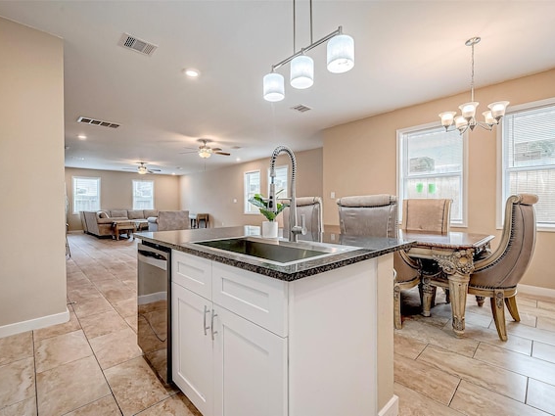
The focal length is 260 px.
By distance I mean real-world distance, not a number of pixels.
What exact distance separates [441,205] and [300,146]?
449cm

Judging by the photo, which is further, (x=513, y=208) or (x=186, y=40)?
(x=186, y=40)

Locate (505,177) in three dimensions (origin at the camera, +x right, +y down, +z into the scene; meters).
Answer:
(2.89, -0.38, 3.25)

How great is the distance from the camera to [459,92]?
3.51 meters

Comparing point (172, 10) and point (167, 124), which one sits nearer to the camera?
point (172, 10)

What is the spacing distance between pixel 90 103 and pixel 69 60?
128 cm

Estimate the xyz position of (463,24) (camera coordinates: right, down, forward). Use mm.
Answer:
(1586, -1557, 2192)

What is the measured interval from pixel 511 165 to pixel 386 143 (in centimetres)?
166

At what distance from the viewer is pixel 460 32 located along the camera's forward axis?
2289mm

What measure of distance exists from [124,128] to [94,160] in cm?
431

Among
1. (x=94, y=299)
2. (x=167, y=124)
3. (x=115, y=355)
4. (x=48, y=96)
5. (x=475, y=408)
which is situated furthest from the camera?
(x=167, y=124)

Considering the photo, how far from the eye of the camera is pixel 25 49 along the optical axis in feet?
7.49

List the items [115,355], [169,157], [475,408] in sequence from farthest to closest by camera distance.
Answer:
[169,157]
[115,355]
[475,408]

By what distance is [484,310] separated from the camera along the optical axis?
8.63 feet

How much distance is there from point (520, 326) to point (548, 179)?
6.24 feet

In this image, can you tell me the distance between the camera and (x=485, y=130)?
11.0 ft

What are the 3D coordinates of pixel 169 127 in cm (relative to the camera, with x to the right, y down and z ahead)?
(-209, -157, 521)

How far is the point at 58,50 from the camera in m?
2.44

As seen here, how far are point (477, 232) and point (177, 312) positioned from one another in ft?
12.4

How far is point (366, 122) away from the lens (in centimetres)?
459

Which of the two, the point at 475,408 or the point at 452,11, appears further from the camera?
the point at 452,11

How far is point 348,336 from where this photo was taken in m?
1.07

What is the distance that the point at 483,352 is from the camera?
1850mm
